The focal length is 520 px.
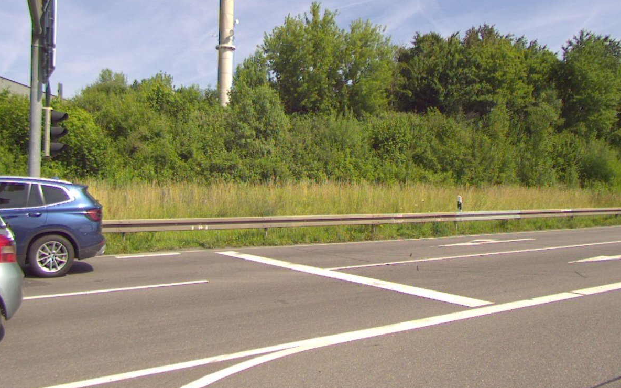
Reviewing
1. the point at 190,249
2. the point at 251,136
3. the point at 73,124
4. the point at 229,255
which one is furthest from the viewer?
the point at 251,136

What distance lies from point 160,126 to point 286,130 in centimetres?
1082

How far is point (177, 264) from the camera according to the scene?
9693 millimetres

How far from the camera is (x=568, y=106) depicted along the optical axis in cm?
5254

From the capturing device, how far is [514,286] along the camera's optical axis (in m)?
8.32

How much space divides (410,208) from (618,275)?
10.1m

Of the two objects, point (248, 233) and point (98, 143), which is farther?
point (98, 143)

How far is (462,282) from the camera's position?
8.65 meters

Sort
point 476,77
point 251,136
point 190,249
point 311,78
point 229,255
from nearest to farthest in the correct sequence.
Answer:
1. point 229,255
2. point 190,249
3. point 251,136
4. point 311,78
5. point 476,77

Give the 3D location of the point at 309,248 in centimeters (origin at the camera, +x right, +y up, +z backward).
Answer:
(-6, -131, -1317)

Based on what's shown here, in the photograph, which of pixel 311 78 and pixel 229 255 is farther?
pixel 311 78

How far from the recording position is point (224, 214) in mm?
16903

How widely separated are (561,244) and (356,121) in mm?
29508

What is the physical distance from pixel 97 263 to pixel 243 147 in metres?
24.5

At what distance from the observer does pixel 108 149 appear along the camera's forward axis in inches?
1140

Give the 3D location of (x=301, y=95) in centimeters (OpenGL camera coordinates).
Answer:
(-80, 766, -4158)

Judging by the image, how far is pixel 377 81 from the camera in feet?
141

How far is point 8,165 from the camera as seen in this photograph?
2434cm

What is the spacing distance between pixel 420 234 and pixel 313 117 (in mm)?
25214

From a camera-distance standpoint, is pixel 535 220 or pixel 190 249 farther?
pixel 535 220

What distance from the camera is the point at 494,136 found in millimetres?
41396

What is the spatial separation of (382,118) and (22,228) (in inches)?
1660

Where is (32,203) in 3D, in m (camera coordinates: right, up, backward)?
(-2.60, -0.08, -4.58)
